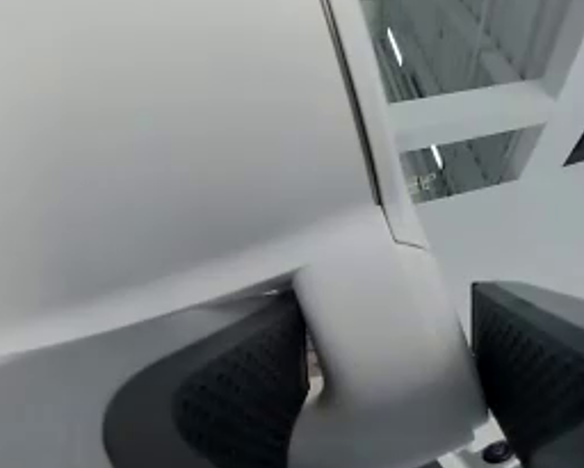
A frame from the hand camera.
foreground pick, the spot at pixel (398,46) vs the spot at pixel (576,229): The spot at pixel (576,229).
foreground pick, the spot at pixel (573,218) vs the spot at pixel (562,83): The spot at pixel (562,83).
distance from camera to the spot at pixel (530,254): 234 centimetres.
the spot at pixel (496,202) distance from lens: 256 centimetres.
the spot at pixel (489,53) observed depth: 264 centimetres.
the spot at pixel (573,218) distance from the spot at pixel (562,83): 133 centimetres.
